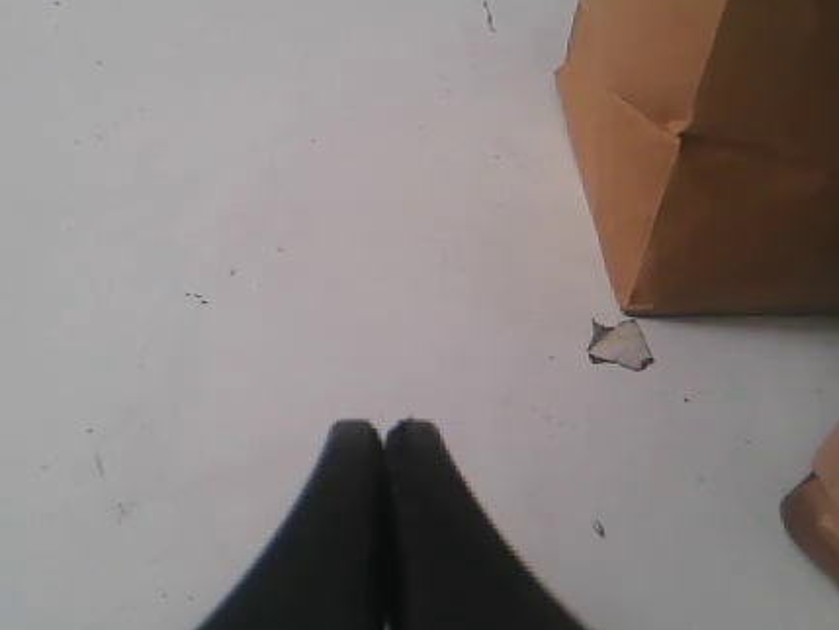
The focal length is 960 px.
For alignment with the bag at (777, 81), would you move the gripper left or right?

right

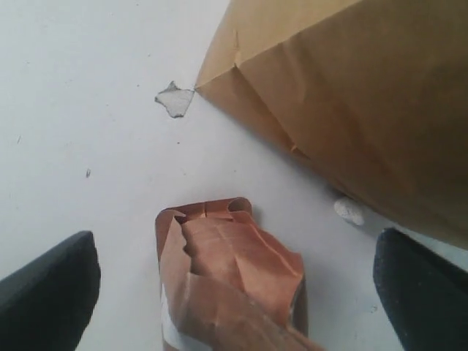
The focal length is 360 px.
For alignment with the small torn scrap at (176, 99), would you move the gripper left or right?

left

